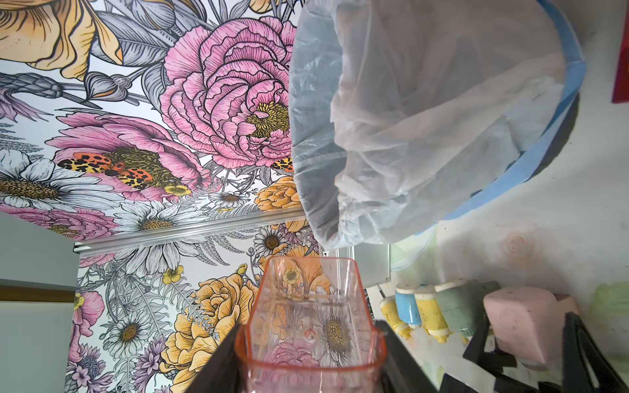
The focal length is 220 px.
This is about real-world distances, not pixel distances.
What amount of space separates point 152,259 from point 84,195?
0.307 m

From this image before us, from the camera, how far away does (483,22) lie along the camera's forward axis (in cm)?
16.7

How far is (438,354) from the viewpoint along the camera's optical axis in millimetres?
484

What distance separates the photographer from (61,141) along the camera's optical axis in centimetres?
39.8

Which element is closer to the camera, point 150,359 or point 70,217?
point 70,217

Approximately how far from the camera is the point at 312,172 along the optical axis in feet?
1.170

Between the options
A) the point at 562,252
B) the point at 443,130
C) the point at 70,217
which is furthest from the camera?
the point at 70,217

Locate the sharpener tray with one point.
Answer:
(310, 316)

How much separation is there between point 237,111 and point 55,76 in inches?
9.52

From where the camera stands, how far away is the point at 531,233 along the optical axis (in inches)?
11.53

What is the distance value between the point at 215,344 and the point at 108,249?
0.479 m

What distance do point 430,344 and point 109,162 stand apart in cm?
80.4

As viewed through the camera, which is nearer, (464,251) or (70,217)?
(464,251)

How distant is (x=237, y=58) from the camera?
332 millimetres

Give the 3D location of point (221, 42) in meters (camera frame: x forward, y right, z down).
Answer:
(0.308, -0.123, -0.214)

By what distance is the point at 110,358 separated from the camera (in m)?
0.659

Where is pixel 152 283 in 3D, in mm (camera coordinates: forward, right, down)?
(747, -530, 248)

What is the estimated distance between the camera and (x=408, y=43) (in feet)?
0.471
